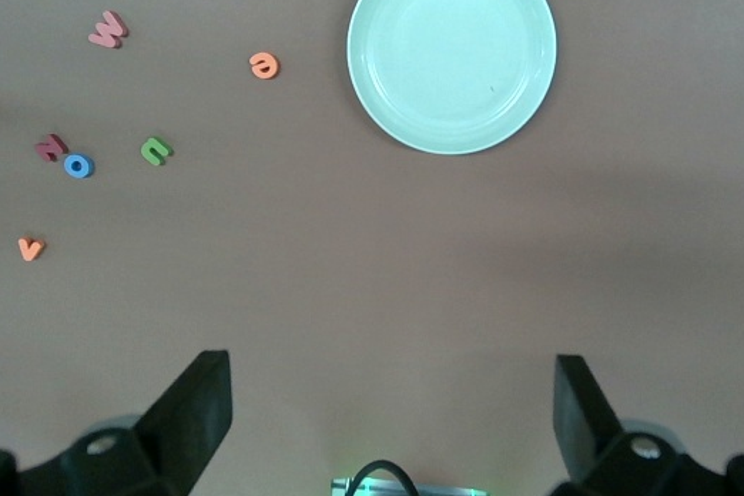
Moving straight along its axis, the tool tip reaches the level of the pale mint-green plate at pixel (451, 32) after 392 millimetres.
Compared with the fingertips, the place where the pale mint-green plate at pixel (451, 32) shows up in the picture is higher.
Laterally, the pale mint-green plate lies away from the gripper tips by 31 millimetres to the right.
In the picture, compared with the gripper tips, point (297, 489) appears lower.
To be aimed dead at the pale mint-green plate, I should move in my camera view up.
